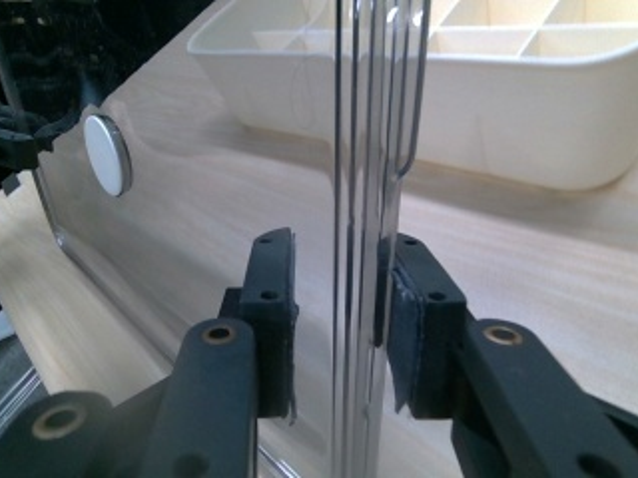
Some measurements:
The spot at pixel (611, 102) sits 0.16 m from the camera.
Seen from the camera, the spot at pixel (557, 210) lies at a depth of 0.21 m.
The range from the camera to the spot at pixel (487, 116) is 0.20 m.
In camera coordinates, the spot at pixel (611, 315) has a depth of 0.17 m.
